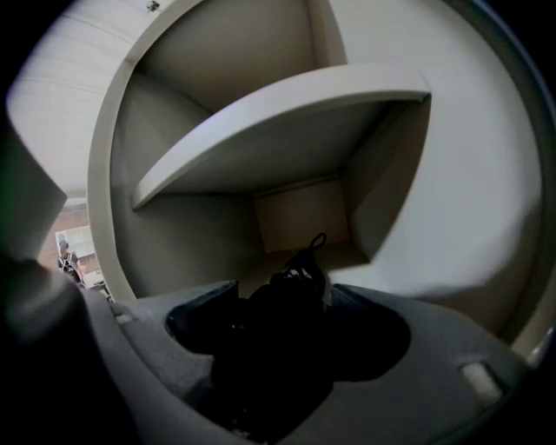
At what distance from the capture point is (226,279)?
0.251 m

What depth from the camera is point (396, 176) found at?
0.329ft

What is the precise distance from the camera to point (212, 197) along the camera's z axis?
10.23 inches

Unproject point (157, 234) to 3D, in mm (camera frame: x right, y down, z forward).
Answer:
(-165, 18, 138)

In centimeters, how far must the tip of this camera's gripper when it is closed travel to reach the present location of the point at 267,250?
36.5

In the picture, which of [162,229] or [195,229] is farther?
[195,229]

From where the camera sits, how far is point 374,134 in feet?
0.367

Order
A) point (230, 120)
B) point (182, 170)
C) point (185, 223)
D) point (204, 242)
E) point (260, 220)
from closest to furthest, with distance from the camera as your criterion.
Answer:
point (230, 120) < point (182, 170) < point (185, 223) < point (204, 242) < point (260, 220)

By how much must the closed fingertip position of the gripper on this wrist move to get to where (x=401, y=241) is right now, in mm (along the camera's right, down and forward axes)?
(138, -31, 4)

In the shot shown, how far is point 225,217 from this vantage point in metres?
0.293

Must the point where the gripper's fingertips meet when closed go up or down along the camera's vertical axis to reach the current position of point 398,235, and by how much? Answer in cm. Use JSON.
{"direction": "up", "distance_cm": 3.6}

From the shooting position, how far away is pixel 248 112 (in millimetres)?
62

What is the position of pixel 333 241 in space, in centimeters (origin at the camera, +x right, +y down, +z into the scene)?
(17.0, 6.5, 39.8)

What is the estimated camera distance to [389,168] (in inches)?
4.25

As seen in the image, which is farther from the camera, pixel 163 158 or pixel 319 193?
pixel 319 193

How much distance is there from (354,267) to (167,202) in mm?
346

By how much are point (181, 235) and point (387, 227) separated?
0.294m

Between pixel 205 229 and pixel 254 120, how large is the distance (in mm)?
222

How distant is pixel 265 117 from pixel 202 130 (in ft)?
0.145

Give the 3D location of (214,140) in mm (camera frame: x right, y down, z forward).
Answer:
(-42, -51, 71)

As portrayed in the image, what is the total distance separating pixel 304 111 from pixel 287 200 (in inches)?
14.23

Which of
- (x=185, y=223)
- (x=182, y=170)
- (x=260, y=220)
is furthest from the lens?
(x=260, y=220)

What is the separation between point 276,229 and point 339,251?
8.42 inches

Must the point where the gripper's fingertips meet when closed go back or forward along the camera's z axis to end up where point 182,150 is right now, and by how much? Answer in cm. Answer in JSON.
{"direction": "back", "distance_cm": 2.9}

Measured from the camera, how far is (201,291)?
0.080 m

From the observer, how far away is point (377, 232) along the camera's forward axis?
174 millimetres

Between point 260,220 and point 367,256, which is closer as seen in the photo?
point 367,256
